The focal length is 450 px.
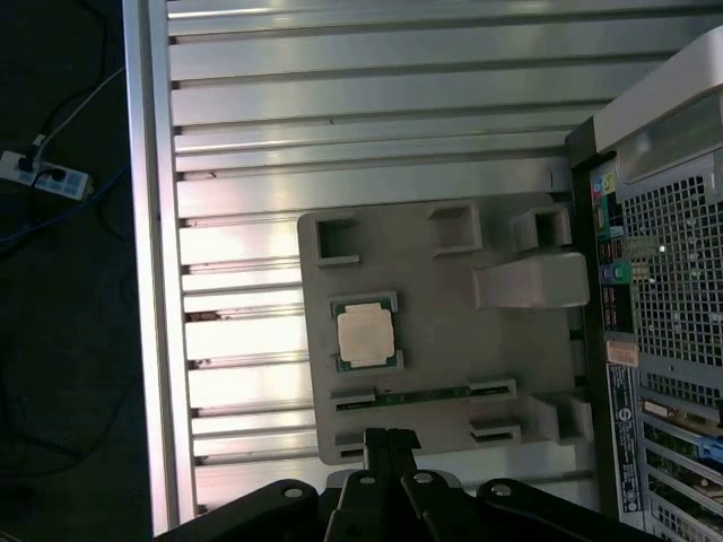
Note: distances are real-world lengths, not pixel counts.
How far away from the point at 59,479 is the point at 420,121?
1.317m

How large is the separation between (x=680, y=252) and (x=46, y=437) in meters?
1.412

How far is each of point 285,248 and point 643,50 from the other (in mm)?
358

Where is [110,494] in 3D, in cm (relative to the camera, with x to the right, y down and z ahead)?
(-65.2, 56.6, 115.7)

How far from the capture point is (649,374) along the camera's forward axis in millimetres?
321

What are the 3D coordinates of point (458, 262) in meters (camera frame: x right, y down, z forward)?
(0.082, -0.013, 0.373)

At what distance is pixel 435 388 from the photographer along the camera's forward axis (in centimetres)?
36.7

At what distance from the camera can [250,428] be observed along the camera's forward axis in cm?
37.1

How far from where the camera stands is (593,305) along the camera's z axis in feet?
1.198

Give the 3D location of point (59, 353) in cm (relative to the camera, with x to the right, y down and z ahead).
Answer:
(-78.5, 20.0, 115.8)

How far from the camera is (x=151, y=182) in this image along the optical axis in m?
0.376

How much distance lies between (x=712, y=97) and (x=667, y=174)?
53 millimetres

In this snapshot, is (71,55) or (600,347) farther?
(71,55)

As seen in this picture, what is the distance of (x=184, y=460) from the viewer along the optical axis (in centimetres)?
36.6

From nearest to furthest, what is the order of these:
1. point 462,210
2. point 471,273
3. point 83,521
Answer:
point 462,210 → point 471,273 → point 83,521

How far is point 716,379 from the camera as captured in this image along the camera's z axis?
0.828 ft

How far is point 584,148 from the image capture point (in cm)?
34.5

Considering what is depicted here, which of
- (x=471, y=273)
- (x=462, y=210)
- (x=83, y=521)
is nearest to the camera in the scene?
(x=462, y=210)

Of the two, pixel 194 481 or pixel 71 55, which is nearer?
pixel 194 481

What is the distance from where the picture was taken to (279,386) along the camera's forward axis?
371 mm

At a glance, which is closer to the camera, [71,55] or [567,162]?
[567,162]

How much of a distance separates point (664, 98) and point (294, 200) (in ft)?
0.868

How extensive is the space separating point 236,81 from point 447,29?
189 mm
